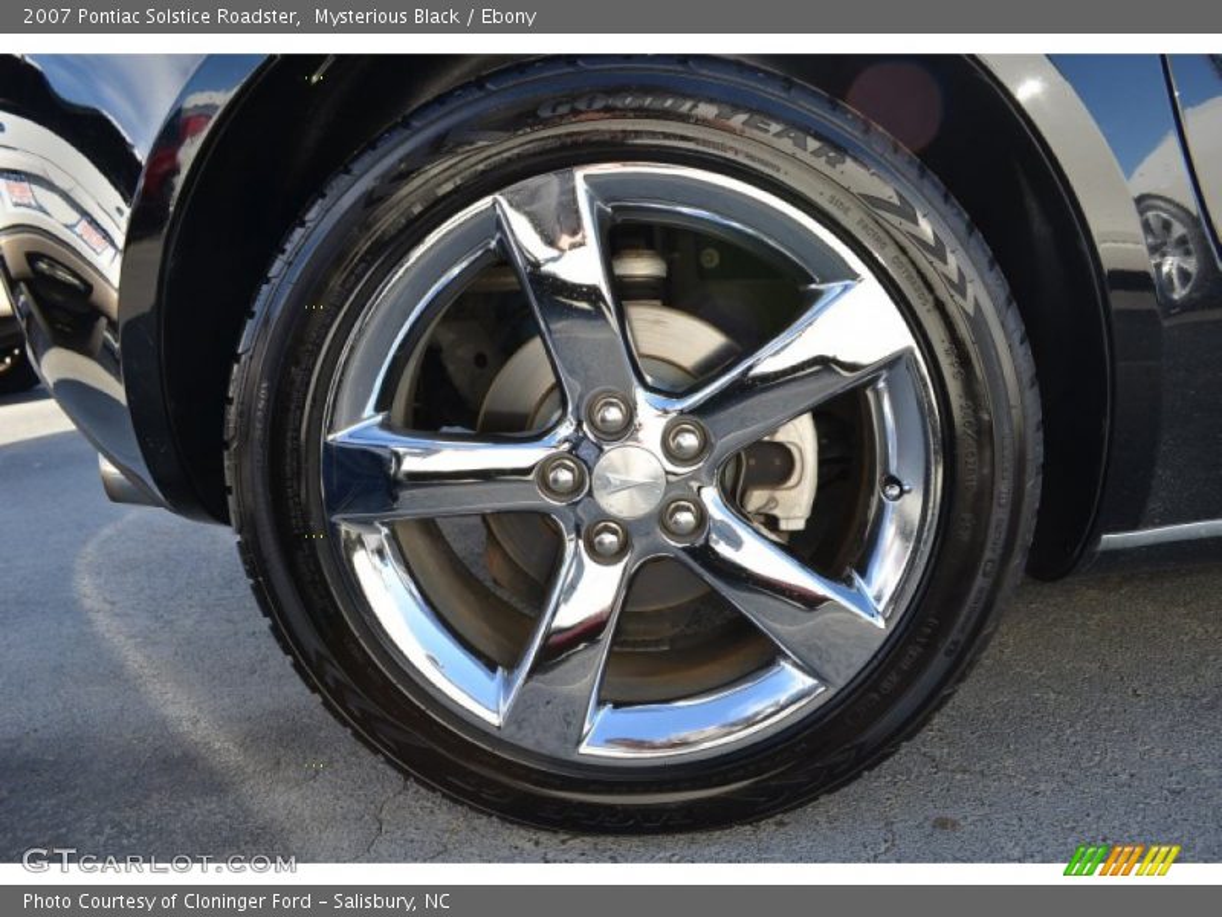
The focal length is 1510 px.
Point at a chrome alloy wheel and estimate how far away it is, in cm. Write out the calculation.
Location: (633, 466)
Endpoints: (326, 453), (940, 480)
Span in pixels = √((940 - 326)² + (480 - 453)²) = 615 px
Actual span ≈ 50.5 cm
Depth = focal length × actual span / span in pixels = 1510 × 50.5 / 615 = 124.0 cm
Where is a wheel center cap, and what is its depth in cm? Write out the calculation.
Location: (628, 482)
Endpoints: (593, 485), (665, 479)
Span in pixels = √((665 - 593)² + (485 - 479)²) = 72 px
Actual span ≈ 5.9 cm
Depth = focal length × actual span / span in pixels = 1510 × 5.9 / 72 = 123.7 cm
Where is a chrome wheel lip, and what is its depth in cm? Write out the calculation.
Location: (591, 447)
Endpoints: (326, 460), (940, 497)
Span in pixels = √((940 - 326)² + (497 - 460)²) = 615 px
Actual span ≈ 50.5 cm
Depth = focal length × actual span / span in pixels = 1510 × 50.5 / 615 = 124.0 cm
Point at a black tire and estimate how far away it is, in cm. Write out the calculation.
Location: (666, 132)
Endpoints: (232, 382), (1039, 443)
Span in pixels = √((1039 - 232)² + (443 - 382)²) = 809 px
Actual span ≈ 65.2 cm
Depth = focal length × actual span / span in pixels = 1510 × 65.2 / 809 = 121.7 cm
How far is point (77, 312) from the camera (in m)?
1.29
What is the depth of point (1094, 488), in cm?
129.2
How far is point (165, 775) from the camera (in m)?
1.40
